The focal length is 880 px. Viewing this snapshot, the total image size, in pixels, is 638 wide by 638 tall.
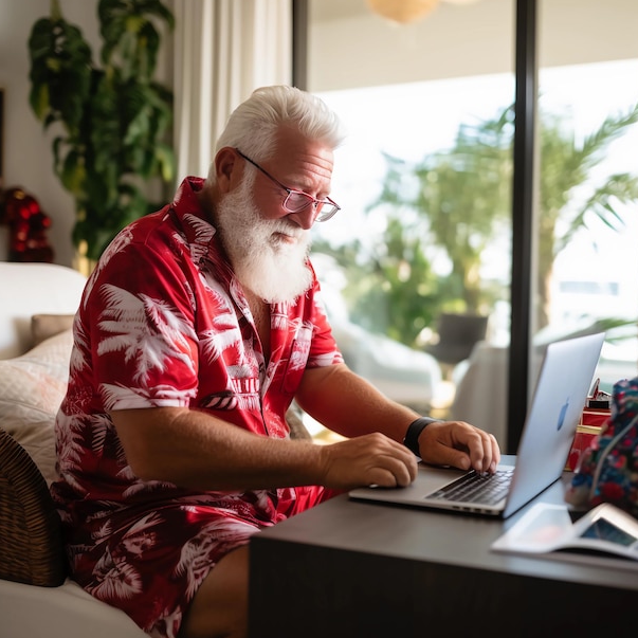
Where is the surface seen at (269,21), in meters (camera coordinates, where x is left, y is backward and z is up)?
(0.21, -3.69, 1.24)

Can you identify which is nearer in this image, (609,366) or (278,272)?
(278,272)

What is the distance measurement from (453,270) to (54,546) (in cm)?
302

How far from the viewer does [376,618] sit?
97 centimetres

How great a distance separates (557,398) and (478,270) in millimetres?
3078

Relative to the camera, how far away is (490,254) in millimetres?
4165

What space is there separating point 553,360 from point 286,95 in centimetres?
88

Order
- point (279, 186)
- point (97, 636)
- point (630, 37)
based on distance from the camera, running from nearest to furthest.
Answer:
point (97, 636) < point (279, 186) < point (630, 37)

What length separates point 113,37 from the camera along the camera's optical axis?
11.6ft

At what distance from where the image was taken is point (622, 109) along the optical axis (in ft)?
11.5

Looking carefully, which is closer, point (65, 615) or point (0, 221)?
point (65, 615)

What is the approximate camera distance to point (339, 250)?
14.0 feet

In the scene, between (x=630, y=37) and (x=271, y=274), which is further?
(x=630, y=37)

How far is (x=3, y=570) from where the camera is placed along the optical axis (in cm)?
158

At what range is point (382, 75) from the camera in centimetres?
413

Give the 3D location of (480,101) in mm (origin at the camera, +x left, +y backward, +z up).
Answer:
(-735, -4003, 990)

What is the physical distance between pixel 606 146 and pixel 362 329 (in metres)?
1.43

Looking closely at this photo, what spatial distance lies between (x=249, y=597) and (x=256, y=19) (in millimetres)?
3026

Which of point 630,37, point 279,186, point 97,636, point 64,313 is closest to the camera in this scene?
point 97,636

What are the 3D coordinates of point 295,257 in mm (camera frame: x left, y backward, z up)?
(47, -1802, 125)

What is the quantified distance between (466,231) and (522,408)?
3.61 ft

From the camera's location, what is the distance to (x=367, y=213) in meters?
4.26

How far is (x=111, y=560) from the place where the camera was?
144 cm
